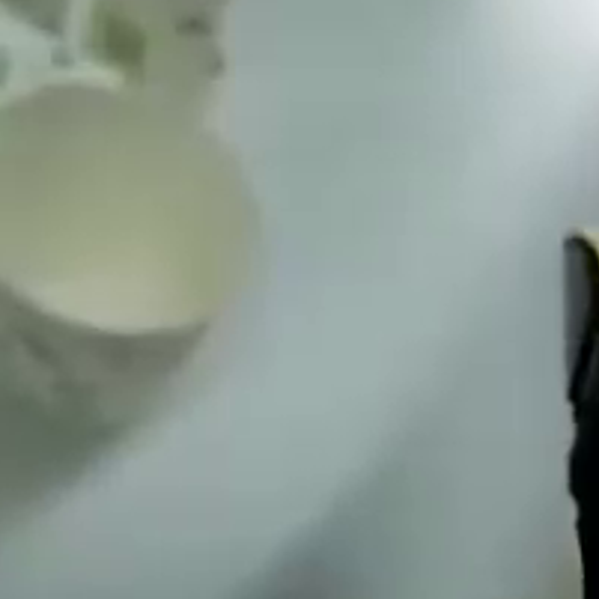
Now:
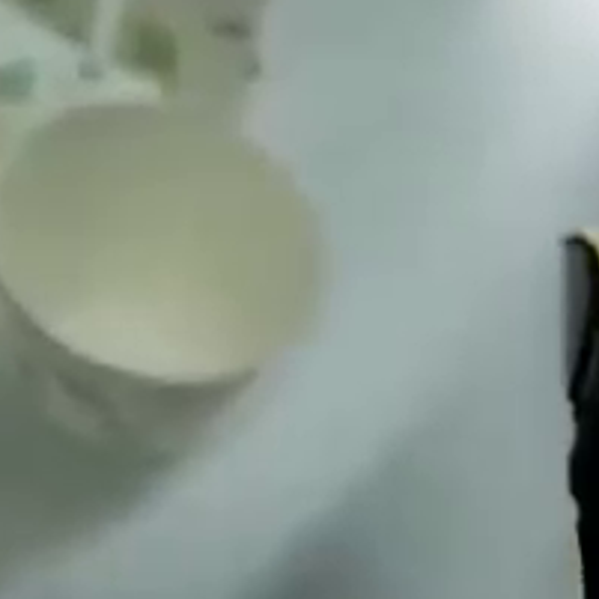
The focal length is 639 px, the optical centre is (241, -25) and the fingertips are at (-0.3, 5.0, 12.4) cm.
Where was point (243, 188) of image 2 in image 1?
[188, 165]
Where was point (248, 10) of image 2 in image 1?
[209, 7]
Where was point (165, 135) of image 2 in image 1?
[122, 117]
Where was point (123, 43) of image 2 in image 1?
[93, 35]
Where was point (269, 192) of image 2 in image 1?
[212, 168]
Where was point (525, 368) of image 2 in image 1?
[507, 367]
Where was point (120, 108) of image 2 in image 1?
[83, 92]
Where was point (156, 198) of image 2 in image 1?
[112, 173]
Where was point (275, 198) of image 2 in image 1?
[223, 177]
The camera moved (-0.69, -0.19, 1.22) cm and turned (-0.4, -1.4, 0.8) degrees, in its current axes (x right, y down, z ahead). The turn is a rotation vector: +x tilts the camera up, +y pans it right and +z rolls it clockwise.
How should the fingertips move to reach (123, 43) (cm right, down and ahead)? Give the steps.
In image 1: (93, 35)
Lens distortion: too large to triangulate
Depth by eye: about 24.1 cm
Right of the camera = (x - centre x) * depth / focal length = (123 - 241) * 24.1 / 639 = -4.5 cm
Down from the camera = (y - centre y) * depth / focal length = (43 - (-25)) * 24.1 / 639 = 2.6 cm
Offset = (right, down, depth) - fingertips = (-4.5, 2.6, 24.1) - (-0.3, 5.0, 12.4) = (-4.2, -2.4, 11.7) cm
Is that point where the fingertips would close? no
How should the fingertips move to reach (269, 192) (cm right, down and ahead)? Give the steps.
In image 1: (212, 168)
Lens distortion: too large to triangulate
Depth by eye: about 14.0 cm
Right of the camera: about 0.6 cm
Down from the camera: about 5.0 cm
Offset = (right, down, depth) - fingertips = (0.6, 5.0, 14.0) - (-0.3, 5.0, 12.4) = (0.9, 0.0, 1.6) cm
Is that point where the fingertips would close? no
